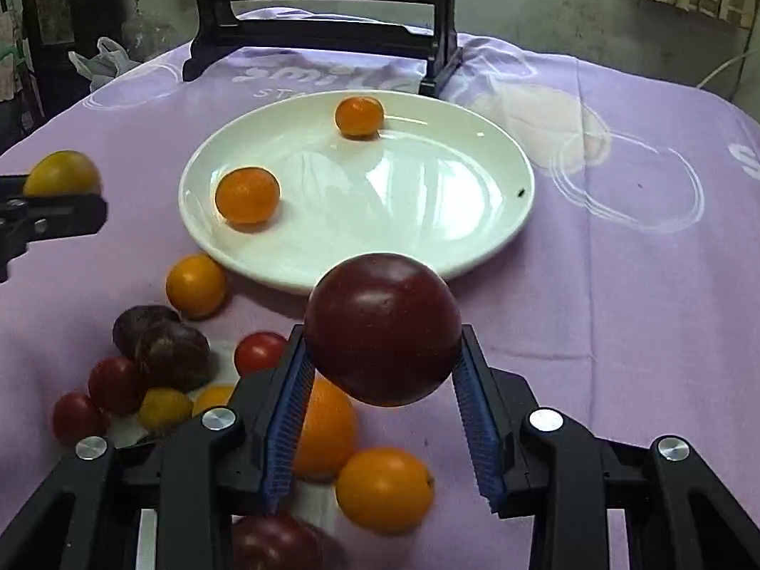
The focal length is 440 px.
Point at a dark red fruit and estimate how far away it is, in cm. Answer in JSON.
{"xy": [380, 320], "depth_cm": 9.6}
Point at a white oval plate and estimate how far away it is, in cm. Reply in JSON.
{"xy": [443, 186], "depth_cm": 33.3}
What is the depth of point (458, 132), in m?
0.372
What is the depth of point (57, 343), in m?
0.220
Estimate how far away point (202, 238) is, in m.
0.244
